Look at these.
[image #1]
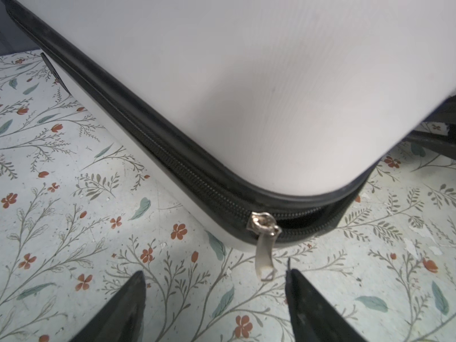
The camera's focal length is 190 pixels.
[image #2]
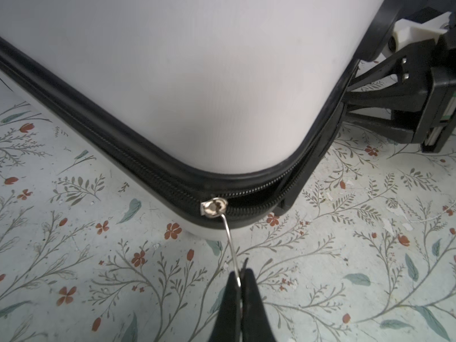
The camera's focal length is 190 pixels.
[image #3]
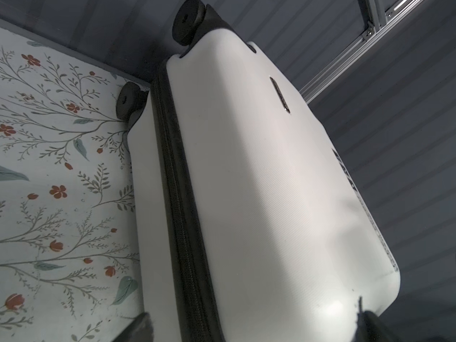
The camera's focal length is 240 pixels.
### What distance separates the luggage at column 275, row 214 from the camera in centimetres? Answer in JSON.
{"value_cm": 18.1}

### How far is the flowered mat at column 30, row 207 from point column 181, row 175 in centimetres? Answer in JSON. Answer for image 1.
{"value_cm": 22.3}

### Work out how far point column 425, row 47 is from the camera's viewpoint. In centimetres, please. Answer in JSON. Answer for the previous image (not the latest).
{"value_cm": 16.1}

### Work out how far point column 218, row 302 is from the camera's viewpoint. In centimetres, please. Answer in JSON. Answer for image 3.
{"value_cm": 19.3}

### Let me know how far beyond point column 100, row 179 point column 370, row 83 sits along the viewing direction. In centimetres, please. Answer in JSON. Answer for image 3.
{"value_cm": 35.1}

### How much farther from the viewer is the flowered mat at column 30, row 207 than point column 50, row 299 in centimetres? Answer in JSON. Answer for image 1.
{"value_cm": 3.9}

